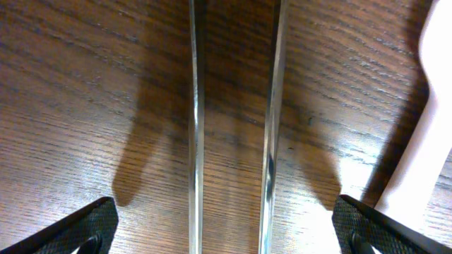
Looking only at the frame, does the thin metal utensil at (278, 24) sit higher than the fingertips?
Yes.
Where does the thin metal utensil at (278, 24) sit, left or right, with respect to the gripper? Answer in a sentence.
Pretty sure it's right.
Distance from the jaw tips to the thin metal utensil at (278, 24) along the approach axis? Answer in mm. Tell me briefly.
6 millimetres forward.
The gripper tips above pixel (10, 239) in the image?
Yes.
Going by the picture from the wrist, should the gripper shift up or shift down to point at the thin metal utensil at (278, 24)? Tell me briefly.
Up from the camera's view.
